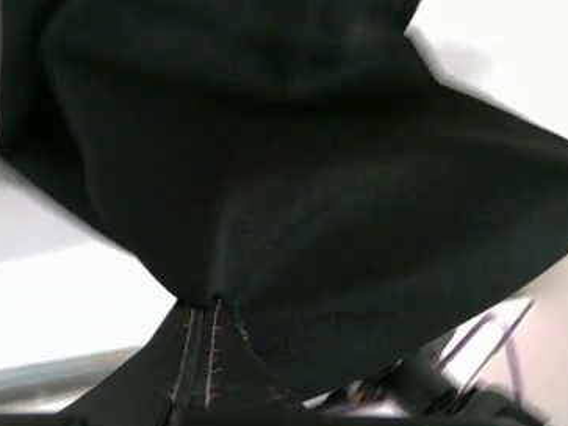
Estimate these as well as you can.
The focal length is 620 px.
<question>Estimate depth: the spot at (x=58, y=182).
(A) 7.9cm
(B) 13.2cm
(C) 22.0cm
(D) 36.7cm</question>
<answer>C</answer>
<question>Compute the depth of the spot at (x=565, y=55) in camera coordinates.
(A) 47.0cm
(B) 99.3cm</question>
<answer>A</answer>
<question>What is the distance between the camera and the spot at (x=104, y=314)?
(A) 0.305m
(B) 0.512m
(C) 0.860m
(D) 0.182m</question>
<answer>A</answer>
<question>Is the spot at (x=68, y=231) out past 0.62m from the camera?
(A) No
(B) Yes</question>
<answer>A</answer>
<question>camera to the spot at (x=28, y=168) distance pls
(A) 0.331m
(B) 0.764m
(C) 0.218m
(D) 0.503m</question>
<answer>C</answer>
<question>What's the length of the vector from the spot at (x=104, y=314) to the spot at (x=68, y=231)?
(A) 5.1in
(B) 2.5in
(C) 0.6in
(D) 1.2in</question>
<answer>B</answer>
